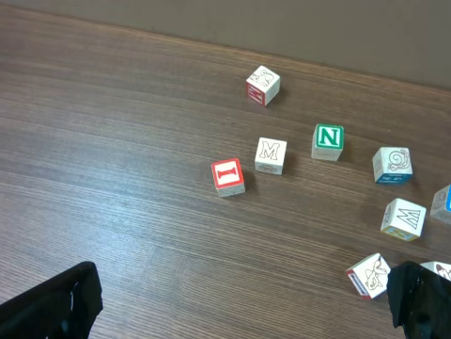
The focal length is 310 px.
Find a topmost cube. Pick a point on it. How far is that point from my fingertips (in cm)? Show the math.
Where the fingertips would meet: pixel (246, 278), depth ≈ 9.5 cm
Topmost cube: pixel (264, 79), depth ≈ 36.8 cm
Forward = object depth − fingertip depth = 36.8 − 9.5 = 27.3 cm
Right of the fingertips ≈ 1.9 cm
Down from the fingertips ≈ -14.3 cm
Total distance = √(forward² + right² + down²) = √(27.3² + 1.9² + (-14.3)²) = 30.9 cm
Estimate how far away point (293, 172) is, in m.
0.351
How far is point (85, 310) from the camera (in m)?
0.088
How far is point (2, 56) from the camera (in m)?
0.447
